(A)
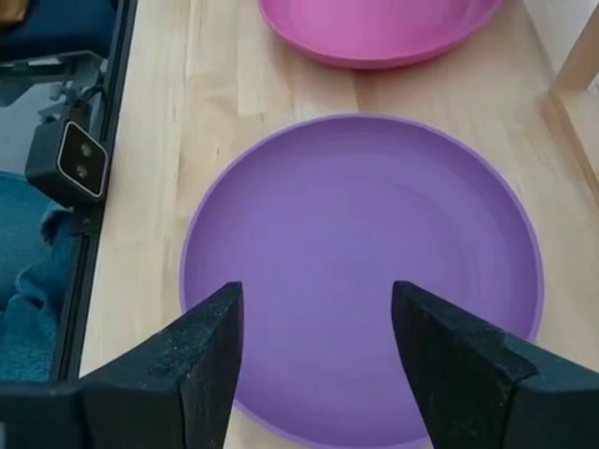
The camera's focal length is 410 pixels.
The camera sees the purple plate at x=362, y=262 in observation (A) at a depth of 246 millimetres.
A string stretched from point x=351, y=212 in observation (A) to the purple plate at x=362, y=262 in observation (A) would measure 34 millimetres.
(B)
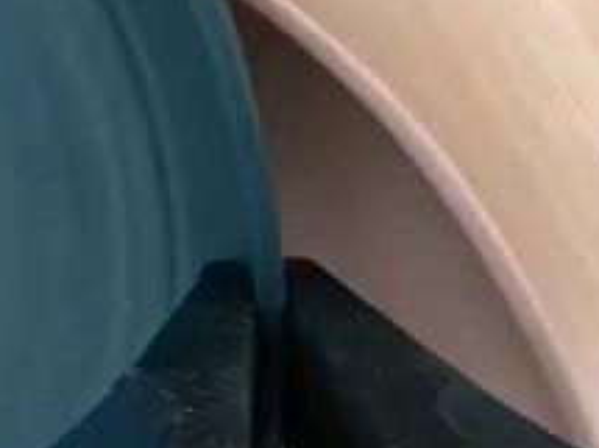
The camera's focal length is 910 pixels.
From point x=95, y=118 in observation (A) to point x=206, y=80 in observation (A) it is 96 millimetres.
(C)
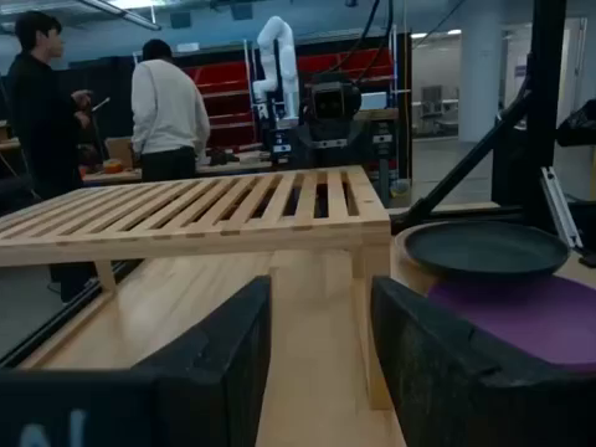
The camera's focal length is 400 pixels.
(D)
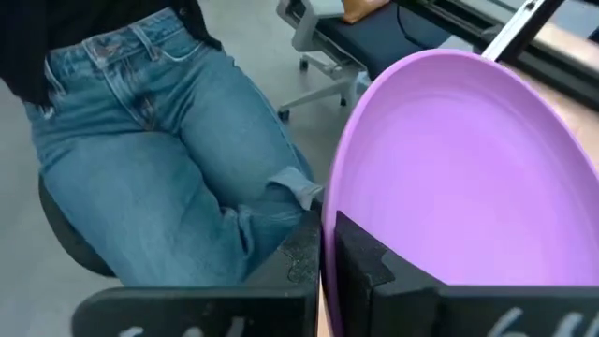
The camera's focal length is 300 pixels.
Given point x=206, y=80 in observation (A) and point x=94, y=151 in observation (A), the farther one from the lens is point x=206, y=80 in observation (A).
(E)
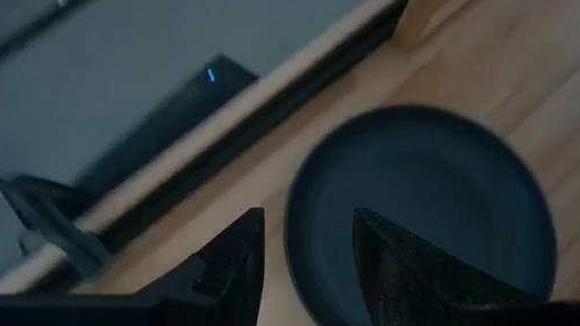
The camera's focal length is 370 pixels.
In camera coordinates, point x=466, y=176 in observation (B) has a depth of 148 millimetres.
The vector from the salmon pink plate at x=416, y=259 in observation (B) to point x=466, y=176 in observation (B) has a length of 16 millimetres.
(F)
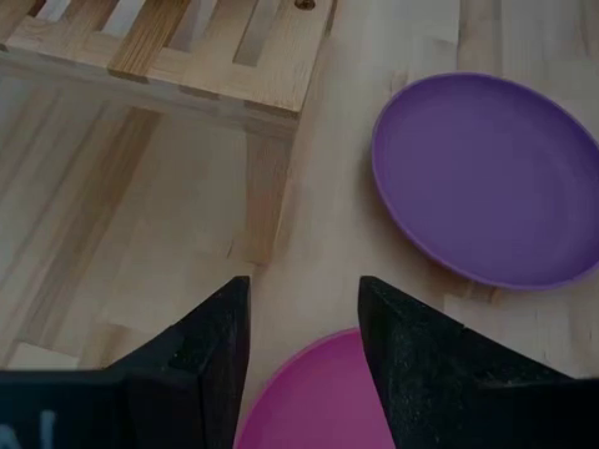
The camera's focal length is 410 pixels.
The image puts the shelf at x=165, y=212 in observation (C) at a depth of 377 millimetres.
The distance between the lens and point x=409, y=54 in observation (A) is 290 millimetres.
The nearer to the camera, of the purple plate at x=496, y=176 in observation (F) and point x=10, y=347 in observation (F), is point x=10, y=347 in observation (F).
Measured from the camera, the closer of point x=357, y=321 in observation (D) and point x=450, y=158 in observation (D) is point x=357, y=321 in observation (D).
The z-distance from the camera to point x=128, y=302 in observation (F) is 274 millimetres.
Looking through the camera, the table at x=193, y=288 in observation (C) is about 615 millimetres away.
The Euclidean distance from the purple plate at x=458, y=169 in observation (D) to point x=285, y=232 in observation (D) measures 234 millimetres.
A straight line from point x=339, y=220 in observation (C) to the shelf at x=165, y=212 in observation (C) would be 172 millimetres long.
